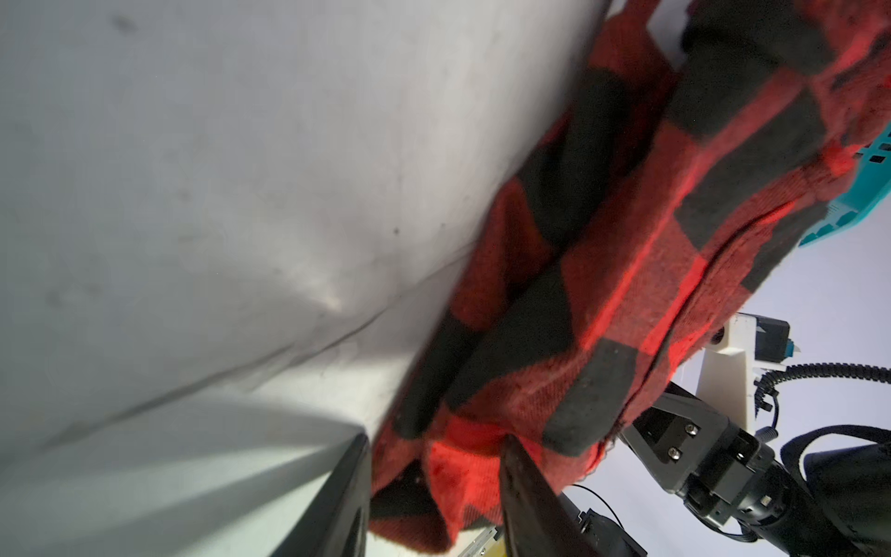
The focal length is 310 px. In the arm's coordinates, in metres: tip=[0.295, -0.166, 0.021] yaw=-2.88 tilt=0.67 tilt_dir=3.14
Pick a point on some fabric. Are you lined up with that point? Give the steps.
Fabric: pixel (688, 169)
Where the gripper would land if lowered vertically: (437, 455)
Offset right in the image ≈ 0.043 m
Offset up in the image ≈ 0.077 m
Image right, in the arm's axes = (cos(yaw), sin(yaw)) = (cos(-2.88), sin(-2.88)) = (-0.966, -0.259)
Image up, in the arm's axes = (-sin(yaw), cos(yaw)) = (0.259, -0.966)
Move = offset right × image right + offset up × image up = 0.043 × (-0.966, -0.259) + 0.077 × (0.259, -0.966) = (-0.022, -0.086) m
New position = tip + move = (0.295, -0.166) + (-0.022, -0.086) = (0.273, -0.252) m
Distance to move = √((-0.022)² + (-0.086)²) = 0.089 m
Lined up (within 0.02 m)? 0.089 ≥ 0.02, so no
